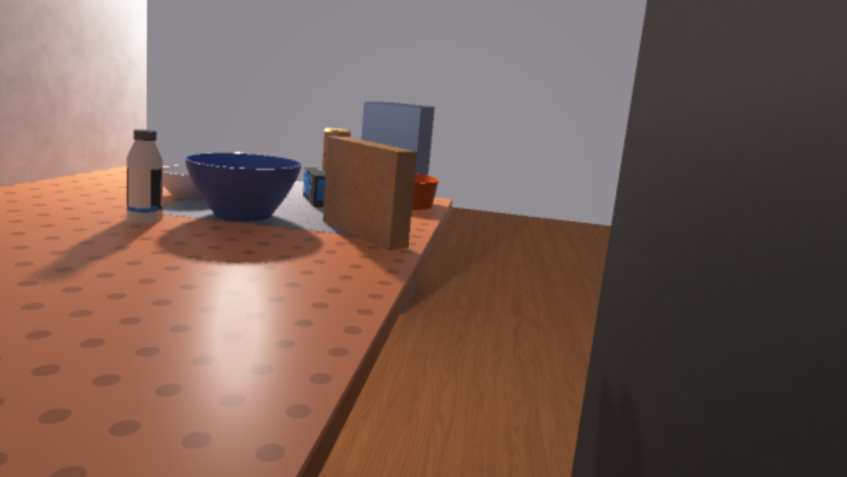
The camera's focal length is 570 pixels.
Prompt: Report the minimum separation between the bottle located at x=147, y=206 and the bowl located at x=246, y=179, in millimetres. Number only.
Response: 31

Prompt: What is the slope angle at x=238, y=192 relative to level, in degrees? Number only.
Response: 63

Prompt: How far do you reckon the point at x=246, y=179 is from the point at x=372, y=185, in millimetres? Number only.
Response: 183

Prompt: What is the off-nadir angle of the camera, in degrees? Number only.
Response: 76

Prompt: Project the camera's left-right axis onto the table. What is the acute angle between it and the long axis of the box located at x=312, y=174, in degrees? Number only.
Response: 68

